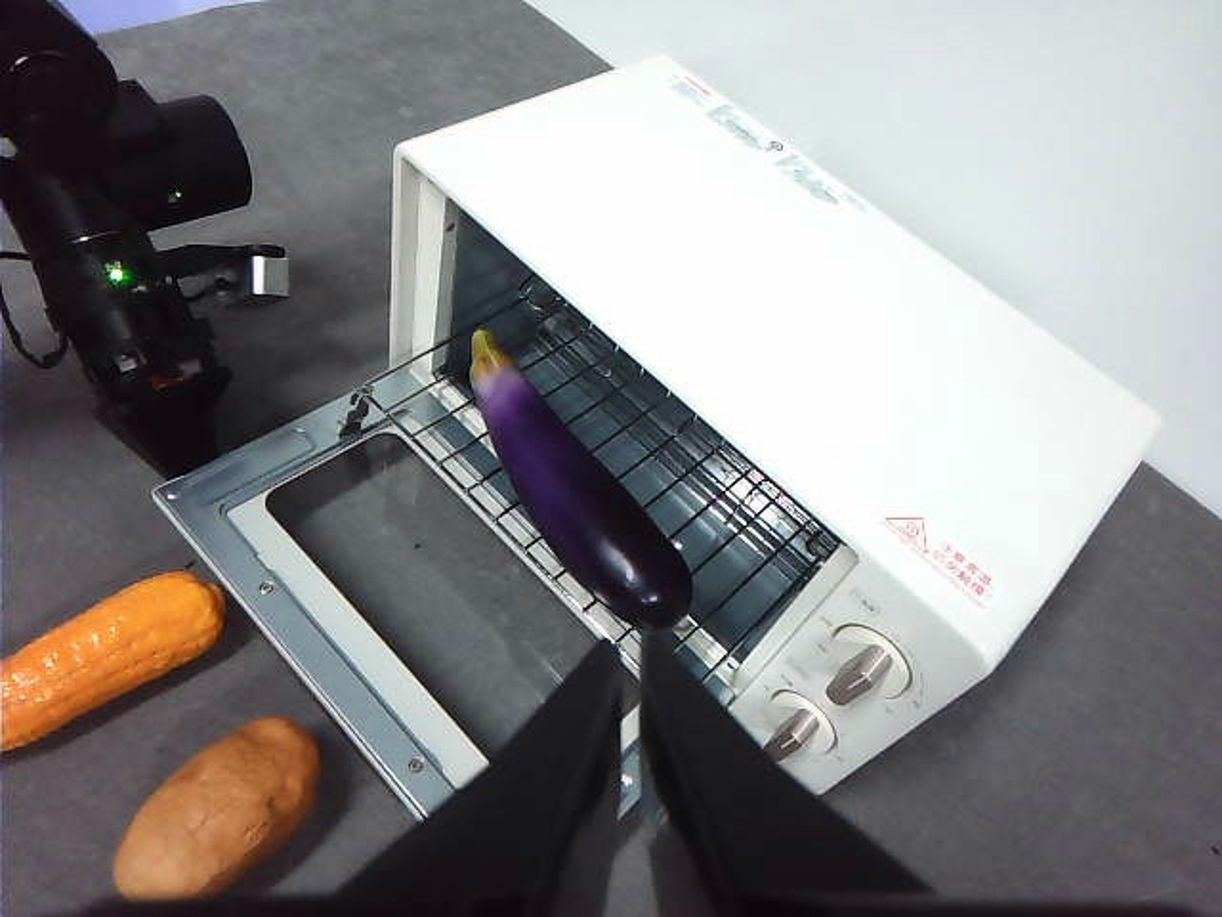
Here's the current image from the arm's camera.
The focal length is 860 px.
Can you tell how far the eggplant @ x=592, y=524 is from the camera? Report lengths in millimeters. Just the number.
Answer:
409
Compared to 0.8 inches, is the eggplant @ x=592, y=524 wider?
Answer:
Yes
